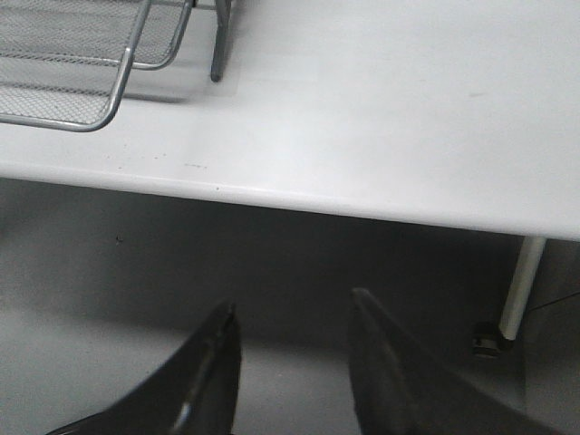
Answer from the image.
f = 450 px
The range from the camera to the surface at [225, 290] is 1.12 m.
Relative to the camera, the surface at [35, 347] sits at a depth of 1.09 m.
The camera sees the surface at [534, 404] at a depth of 0.88 m.
